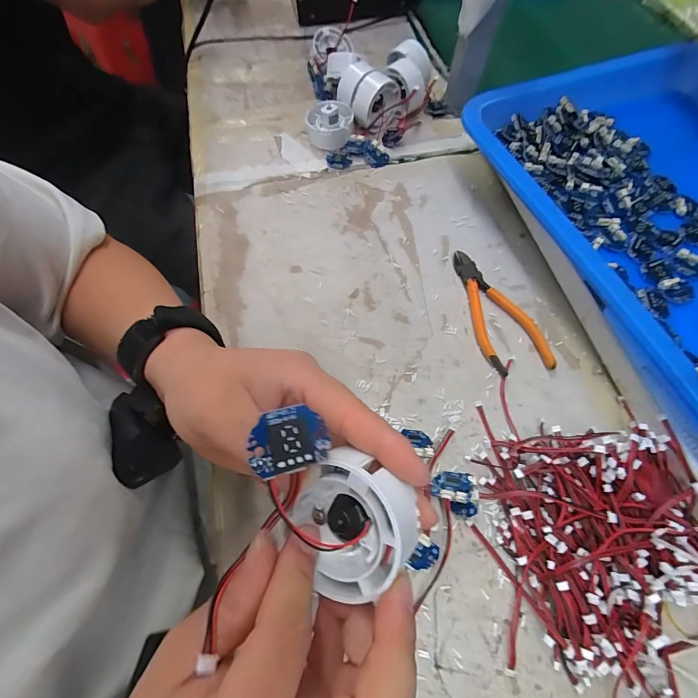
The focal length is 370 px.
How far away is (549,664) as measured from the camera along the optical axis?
229 millimetres

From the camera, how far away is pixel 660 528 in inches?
9.21

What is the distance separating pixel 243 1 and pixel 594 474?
2.697ft

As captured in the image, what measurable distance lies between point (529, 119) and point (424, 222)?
160 millimetres

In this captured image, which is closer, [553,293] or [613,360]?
[613,360]

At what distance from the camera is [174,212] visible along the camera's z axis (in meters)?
0.744

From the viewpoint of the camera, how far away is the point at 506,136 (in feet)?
1.253

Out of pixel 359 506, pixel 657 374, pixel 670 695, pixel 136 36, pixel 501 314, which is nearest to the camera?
pixel 359 506

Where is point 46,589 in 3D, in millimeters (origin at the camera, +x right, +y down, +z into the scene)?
(-129, 102, 159)

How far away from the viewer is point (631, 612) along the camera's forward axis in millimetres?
230

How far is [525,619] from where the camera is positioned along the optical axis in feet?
0.786

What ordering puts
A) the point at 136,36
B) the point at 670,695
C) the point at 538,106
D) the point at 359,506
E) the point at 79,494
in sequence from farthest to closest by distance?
the point at 136,36
the point at 538,106
the point at 670,695
the point at 79,494
the point at 359,506

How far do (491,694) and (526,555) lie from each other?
0.265 ft

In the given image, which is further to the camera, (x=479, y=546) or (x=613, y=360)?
(x=613, y=360)

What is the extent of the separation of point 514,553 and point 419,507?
146 mm

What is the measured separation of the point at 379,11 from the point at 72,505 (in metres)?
0.740

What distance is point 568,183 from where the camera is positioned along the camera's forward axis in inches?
14.08

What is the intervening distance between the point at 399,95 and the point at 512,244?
9.01 inches

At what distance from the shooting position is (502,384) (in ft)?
1.018

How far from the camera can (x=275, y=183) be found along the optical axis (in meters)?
0.414

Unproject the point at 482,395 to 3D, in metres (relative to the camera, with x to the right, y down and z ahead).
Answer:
(0.109, 0.038, 0.306)

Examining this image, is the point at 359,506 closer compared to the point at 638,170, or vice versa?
the point at 359,506

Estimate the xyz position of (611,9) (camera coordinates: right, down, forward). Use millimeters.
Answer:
(477, -617, 680)
